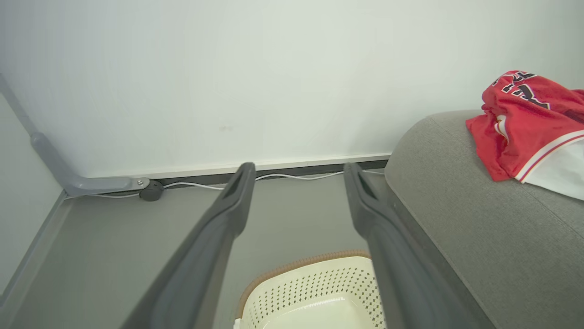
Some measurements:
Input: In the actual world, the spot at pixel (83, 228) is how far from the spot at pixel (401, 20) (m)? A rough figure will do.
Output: 0.86 m.
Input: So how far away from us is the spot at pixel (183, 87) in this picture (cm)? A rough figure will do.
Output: 46 cm.
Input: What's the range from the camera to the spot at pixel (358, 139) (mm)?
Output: 688 mm.
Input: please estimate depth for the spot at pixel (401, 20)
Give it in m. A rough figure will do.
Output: 0.49 m.
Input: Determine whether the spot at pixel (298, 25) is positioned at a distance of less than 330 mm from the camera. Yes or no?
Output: No.
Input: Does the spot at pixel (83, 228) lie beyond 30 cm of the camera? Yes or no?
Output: Yes.
